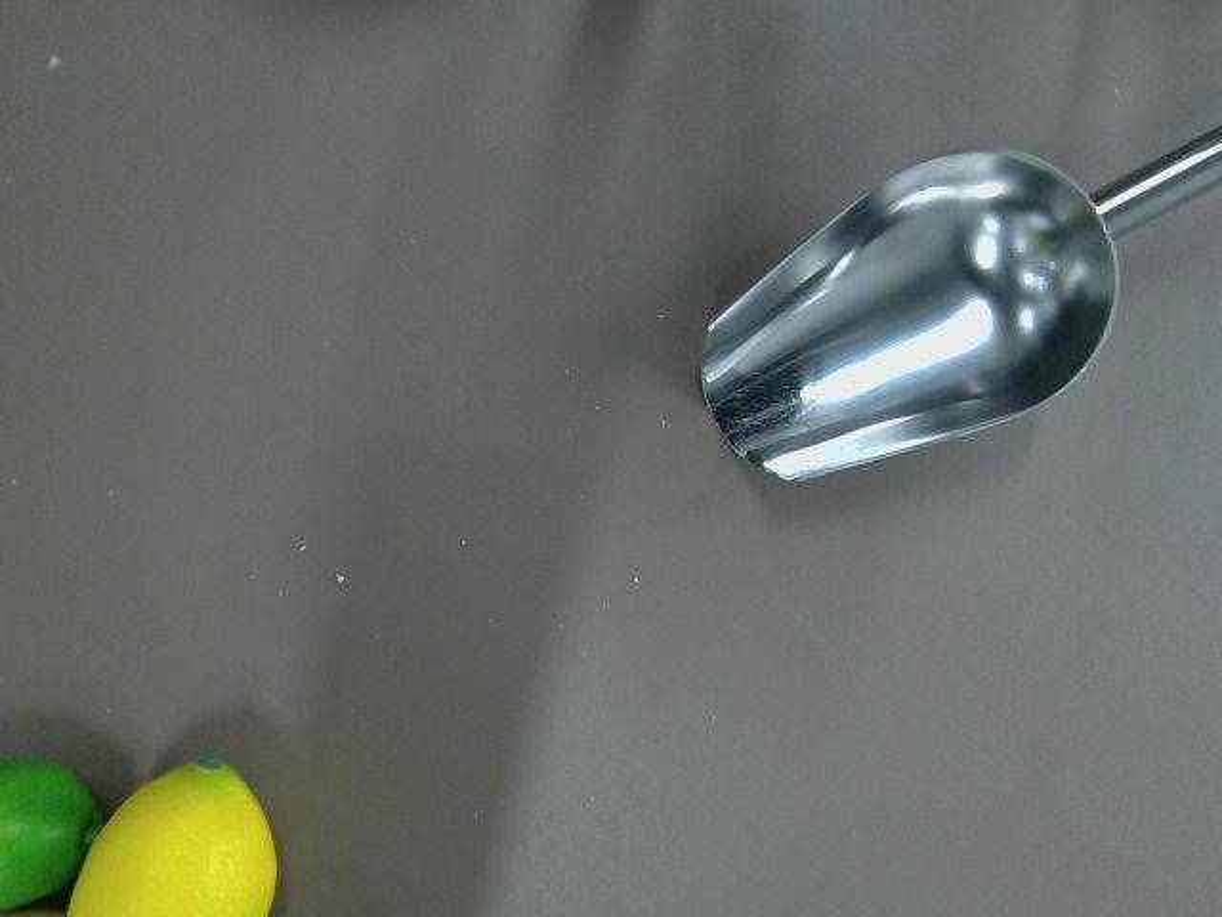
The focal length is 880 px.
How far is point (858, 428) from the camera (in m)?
0.34
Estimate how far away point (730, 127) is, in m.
0.36
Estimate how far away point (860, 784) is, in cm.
34.5
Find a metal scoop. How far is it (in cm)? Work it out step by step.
Position in the image: (951, 300)
Opposite edges: (933, 159), (1008, 417)
Size in the image = √((1008 − 933)² + (417 − 159)²) = 269 px
True size ≈ 10.0 cm
Depth = focal length × true size / size in the image = 880 × 10.0 / 269 = 32.7 cm
